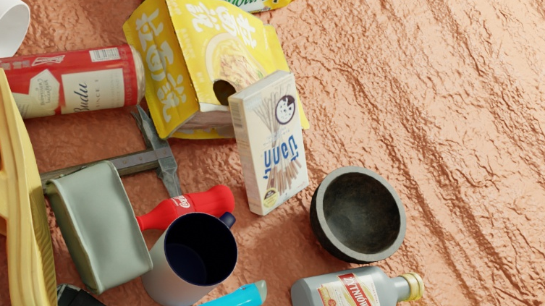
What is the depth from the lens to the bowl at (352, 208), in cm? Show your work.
Edges: (357, 166), (357, 263)
Physical size parallel to the image plane ~ 11.8 cm
Size in pixels = 263 - 166 = 97 px
Focal length ~ 660 px
Depth = focal length * physical size / size in pixels = 660 * 11.8 / 97 = 80.3 cm
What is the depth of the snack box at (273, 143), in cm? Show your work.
Edges: (260, 79), (284, 202)
Physical size parallel to the image plane ~ 14.5 cm
Size in pixels = sqrt((284 - 260)**2 + (202 - 79)**2) = 125 px
Depth = focal length * physical size / size in pixels = 660 * 14.5 / 125 = 76.6 cm
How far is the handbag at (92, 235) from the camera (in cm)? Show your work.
Edges: (79, 169), (123, 284)
Physical size parallel to the image plane ~ 12.3 cm
Size in pixels = sqrt((123 - 79)**2 + (284 - 169)**2) = 123 px
Depth = focal length * physical size / size in pixels = 660 * 12.3 / 123 = 66.0 cm
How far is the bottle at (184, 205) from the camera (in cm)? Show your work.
Edges: (137, 222), (233, 196)
Physical size parallel to the image plane ~ 11.0 cm
Size in pixels = sqrt((233 - 137)**2 + (222 - 196)**2) = 99 px
Depth = focal length * physical size / size in pixels = 660 * 11.0 / 99 = 73.3 cm
